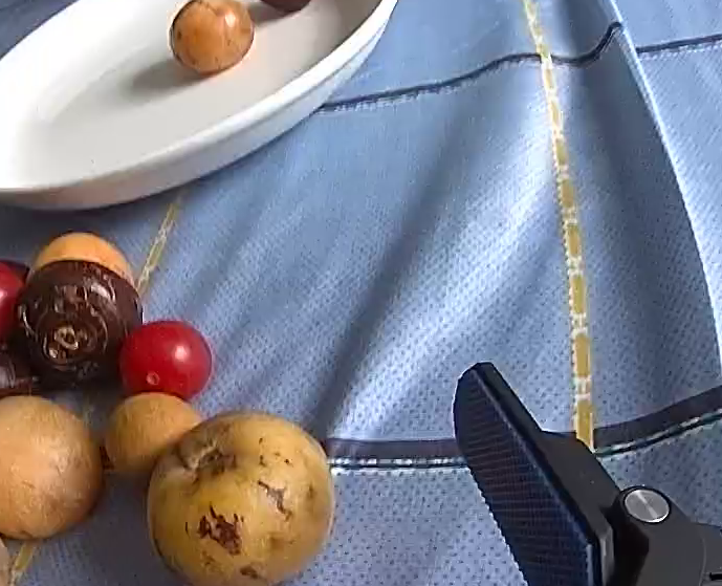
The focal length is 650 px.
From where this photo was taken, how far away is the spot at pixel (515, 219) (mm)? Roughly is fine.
199 mm.
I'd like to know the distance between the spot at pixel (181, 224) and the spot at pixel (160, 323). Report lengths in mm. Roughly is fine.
73 mm.
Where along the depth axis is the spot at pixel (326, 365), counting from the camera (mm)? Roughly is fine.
185 mm.
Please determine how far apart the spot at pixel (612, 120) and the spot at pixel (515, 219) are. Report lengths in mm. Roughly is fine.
58 mm.
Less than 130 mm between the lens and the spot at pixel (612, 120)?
No.
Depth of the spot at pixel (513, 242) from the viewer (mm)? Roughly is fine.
194 mm.
